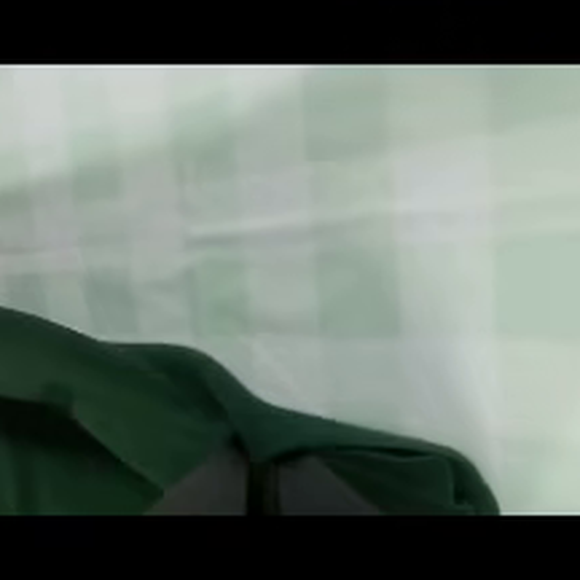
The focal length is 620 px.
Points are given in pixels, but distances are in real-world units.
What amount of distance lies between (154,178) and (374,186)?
0.414ft

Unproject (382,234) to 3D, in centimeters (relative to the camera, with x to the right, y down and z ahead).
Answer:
(4.0, -2.4, 27.2)

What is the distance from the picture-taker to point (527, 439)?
0.830 ft

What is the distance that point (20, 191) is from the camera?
0.388 m

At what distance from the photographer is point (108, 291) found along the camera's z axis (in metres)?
0.360

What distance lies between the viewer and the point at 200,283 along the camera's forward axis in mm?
326

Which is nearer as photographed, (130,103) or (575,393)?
(575,393)

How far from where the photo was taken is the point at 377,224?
27.3cm

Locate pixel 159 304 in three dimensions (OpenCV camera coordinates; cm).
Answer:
(-7.3, 0.8, 34.2)

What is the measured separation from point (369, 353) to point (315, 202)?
73 millimetres

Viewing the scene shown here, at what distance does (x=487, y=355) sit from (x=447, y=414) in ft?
0.106

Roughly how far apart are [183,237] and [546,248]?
0.176 m

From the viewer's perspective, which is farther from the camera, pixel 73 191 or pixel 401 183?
pixel 73 191

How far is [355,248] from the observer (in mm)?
279

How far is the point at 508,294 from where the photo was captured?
0.249 m

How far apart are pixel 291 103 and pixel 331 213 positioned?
0.054m

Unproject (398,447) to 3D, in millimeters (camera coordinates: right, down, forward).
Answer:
(49, 70, 275)

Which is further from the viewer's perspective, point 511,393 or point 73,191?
point 73,191

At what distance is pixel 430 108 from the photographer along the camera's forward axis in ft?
0.836

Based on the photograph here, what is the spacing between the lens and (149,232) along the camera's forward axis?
33.9cm

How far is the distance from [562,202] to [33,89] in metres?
0.300
